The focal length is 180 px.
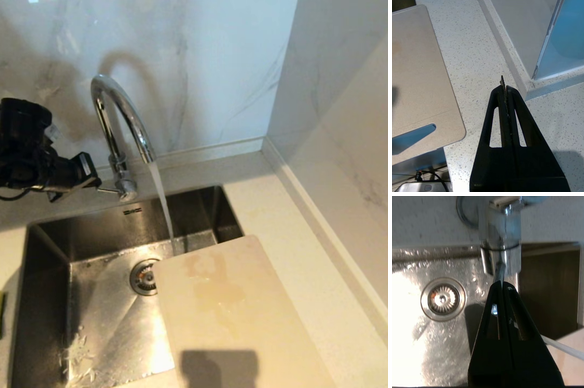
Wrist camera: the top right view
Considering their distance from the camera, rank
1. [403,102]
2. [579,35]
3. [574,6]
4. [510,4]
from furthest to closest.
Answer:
1. [403,102]
2. [510,4]
3. [579,35]
4. [574,6]

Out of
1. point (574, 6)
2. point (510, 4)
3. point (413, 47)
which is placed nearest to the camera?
point (574, 6)

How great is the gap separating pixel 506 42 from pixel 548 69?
111mm

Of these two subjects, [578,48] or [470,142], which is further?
[470,142]

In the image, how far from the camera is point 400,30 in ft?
1.456

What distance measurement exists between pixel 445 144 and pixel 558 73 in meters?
0.239

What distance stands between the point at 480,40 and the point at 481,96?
145 millimetres

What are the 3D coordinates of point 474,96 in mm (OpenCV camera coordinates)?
(-27, 1, 364)

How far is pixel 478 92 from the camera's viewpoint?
0.368m

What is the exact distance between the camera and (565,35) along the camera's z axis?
0.234 m

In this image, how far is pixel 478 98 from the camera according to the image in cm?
36.2

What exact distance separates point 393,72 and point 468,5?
0.839 ft

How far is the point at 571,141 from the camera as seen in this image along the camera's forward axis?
0.320m

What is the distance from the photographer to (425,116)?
13.58 inches

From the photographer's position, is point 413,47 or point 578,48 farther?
point 413,47

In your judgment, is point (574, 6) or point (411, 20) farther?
point (411, 20)

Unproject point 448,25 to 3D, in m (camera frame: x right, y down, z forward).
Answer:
(-0.098, -0.176, 0.450)

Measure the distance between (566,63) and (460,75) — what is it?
0.210 meters

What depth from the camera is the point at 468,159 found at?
31.2 cm

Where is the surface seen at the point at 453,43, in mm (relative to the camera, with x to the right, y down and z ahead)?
(-83, -124, 427)

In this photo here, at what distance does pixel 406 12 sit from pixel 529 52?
36.0 centimetres

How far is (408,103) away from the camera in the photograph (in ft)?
1.175

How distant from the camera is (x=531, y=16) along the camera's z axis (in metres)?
0.247
